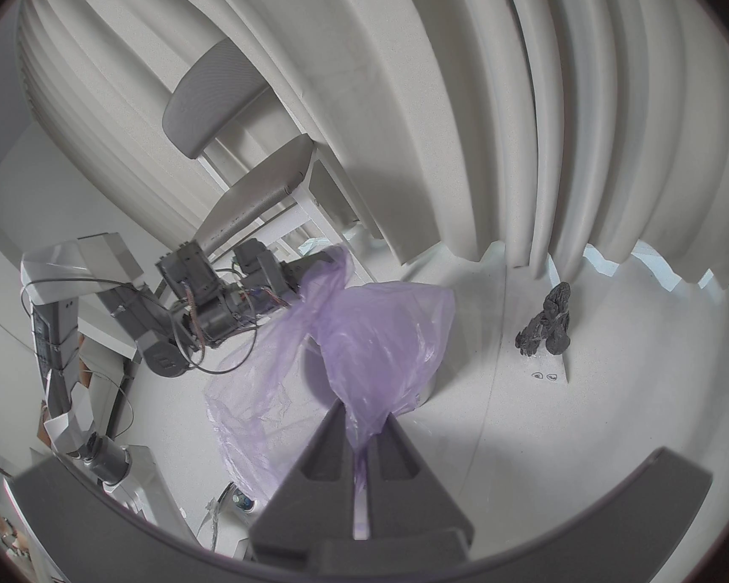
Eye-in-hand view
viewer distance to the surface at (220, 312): 22 cm
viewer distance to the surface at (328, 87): 28 cm
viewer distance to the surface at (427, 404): 47 cm
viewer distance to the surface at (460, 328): 52 cm
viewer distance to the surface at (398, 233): 58 cm
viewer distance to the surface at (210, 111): 42 cm
